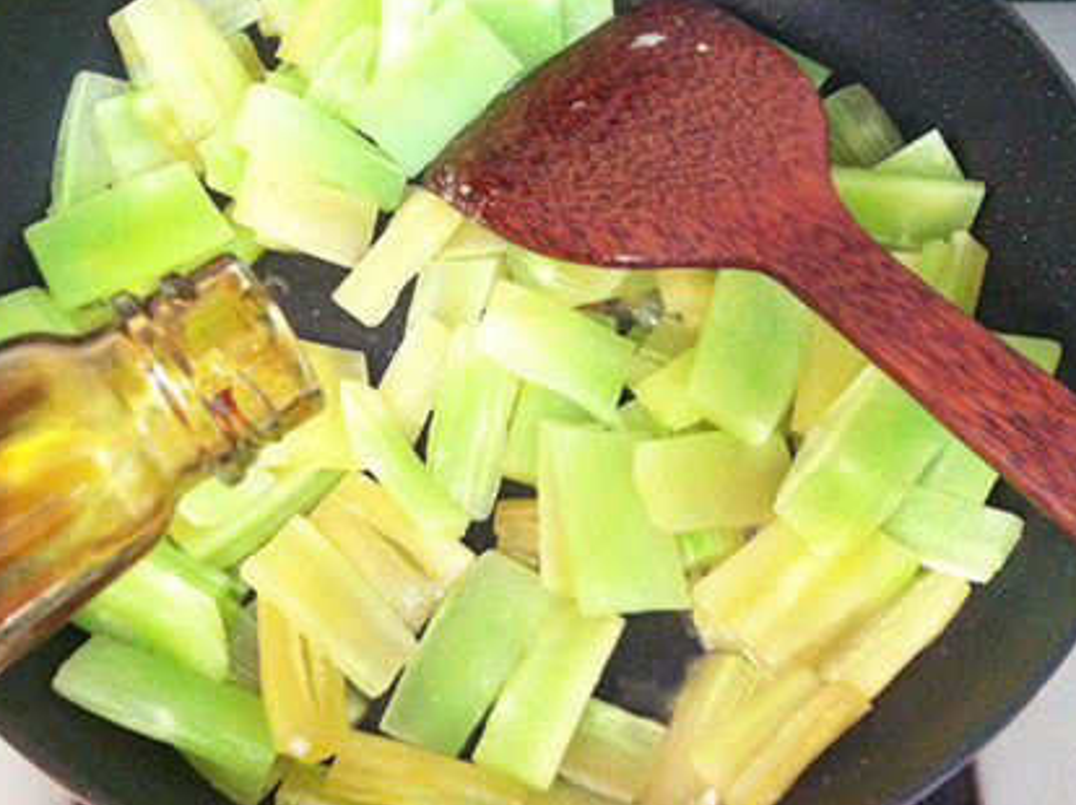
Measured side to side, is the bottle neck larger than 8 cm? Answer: No
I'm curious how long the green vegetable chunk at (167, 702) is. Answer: Approx. 4.8 cm
